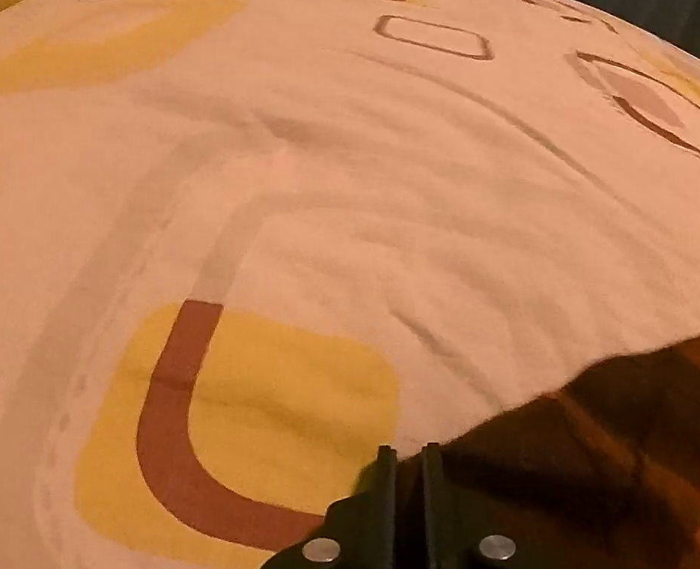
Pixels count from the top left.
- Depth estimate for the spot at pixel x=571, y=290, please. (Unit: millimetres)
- about 160 millimeters
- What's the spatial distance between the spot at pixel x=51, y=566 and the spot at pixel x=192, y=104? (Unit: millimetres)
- about 222 millimeters
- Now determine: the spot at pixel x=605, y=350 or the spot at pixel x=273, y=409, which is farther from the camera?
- the spot at pixel x=605, y=350
